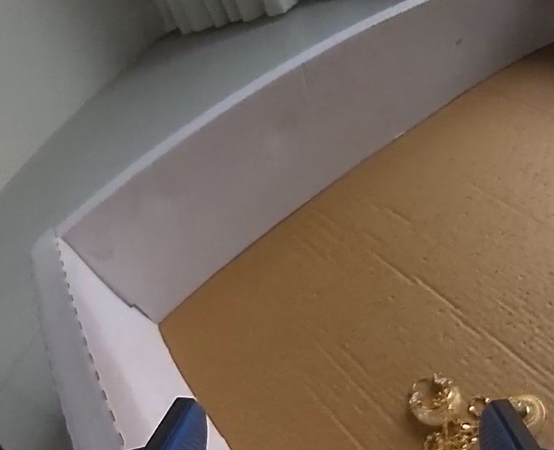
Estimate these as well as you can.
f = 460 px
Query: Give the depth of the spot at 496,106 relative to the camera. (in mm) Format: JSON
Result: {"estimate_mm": 324}
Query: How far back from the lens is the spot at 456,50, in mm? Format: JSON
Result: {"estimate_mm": 321}
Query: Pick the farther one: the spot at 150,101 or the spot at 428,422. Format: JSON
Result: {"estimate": "spot at 150,101"}
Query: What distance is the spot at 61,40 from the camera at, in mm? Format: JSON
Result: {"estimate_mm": 688}
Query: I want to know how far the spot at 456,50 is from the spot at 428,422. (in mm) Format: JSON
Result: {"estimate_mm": 274}
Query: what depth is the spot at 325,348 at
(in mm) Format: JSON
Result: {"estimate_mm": 232}
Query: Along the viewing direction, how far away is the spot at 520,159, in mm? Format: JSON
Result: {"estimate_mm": 276}
